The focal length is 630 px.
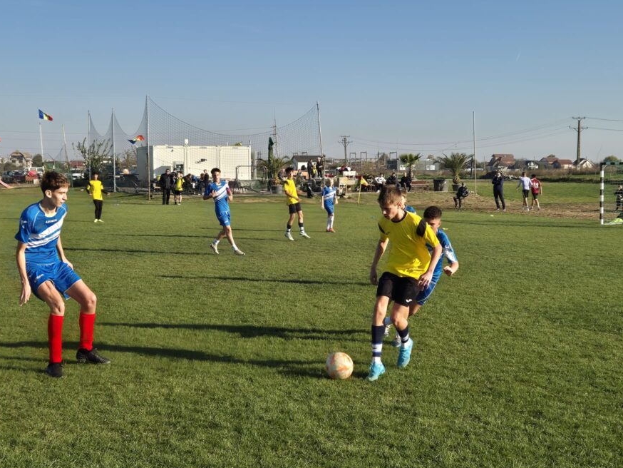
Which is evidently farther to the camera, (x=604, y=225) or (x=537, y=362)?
(x=604, y=225)

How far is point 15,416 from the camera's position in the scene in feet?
17.0

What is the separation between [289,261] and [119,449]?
385 inches

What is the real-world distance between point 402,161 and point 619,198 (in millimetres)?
27378

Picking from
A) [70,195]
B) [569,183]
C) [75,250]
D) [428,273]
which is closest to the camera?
[428,273]

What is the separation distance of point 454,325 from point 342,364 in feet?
9.01

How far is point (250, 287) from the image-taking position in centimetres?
1105

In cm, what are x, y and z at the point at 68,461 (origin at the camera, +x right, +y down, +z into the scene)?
(-171, 160, 440)

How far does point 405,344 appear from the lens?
6.57 m

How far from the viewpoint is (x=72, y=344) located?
7402mm

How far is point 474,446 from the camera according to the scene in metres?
4.70

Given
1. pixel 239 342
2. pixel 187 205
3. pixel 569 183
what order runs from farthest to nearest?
pixel 569 183
pixel 187 205
pixel 239 342

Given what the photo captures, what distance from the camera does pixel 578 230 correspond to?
73.9 feet

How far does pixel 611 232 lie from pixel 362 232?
28.4 feet

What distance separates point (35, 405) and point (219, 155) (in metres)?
51.4

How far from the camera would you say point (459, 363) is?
671cm

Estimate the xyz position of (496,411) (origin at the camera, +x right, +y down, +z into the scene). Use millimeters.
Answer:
(1570, 1510, 5363)

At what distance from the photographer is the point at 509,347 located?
7367 mm

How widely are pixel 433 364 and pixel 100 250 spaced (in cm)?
1132

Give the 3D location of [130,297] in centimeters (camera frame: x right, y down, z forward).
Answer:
(-292, 103, 1013)

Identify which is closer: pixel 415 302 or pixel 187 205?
pixel 415 302

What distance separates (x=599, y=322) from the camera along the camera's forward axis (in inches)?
338
